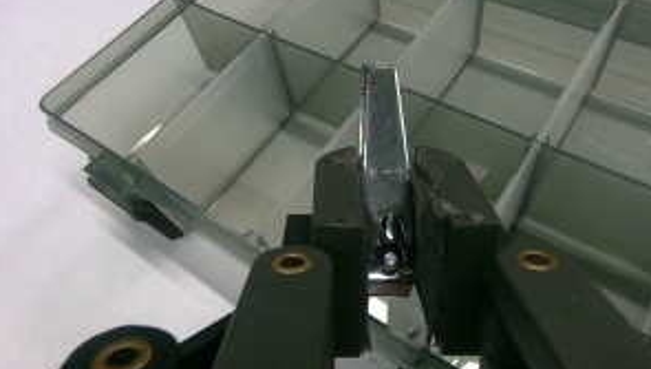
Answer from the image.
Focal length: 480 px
Estimate how far from the lens point [25, 328] is.
Answer: 16.7 centimetres
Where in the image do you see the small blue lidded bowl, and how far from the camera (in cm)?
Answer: No small blue lidded bowl in view
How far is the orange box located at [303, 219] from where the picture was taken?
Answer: Not in this picture
Where in the image can you see the box?
Answer: [263, 80]
